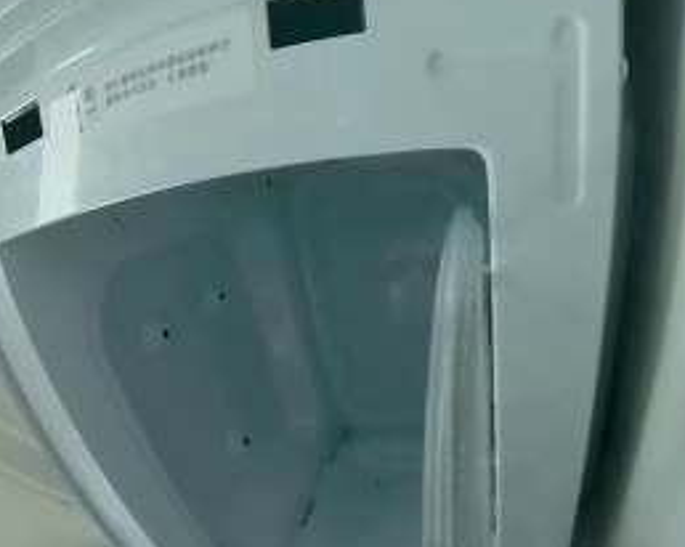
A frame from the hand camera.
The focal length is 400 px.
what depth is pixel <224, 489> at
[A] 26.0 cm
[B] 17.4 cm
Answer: A
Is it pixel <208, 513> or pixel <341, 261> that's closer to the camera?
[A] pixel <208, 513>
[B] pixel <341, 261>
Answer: A
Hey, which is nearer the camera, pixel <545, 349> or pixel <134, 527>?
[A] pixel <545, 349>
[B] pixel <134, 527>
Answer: A
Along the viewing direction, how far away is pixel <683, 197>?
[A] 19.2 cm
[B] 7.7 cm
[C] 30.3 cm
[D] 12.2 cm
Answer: B
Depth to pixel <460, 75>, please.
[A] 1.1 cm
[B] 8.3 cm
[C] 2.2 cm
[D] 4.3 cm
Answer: B
